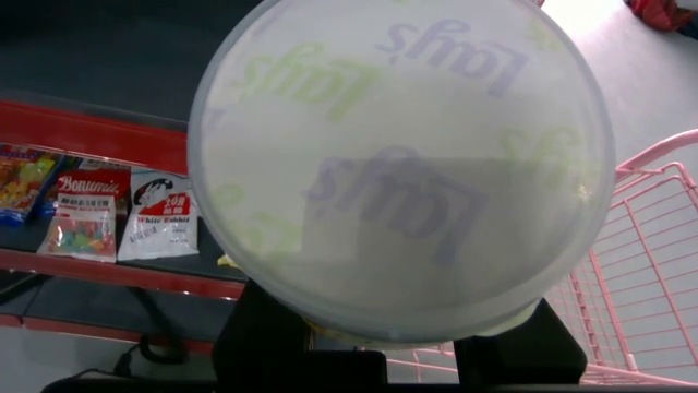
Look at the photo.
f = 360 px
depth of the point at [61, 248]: 63.5 centimeters
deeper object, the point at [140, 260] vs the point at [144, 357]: The point at [144, 357]
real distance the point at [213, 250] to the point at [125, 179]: 21.5 centimeters
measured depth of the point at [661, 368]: 129.5 centimeters
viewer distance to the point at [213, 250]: 68.1 centimeters
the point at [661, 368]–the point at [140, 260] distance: 172.1 centimeters
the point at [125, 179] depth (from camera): 67.8 centimeters
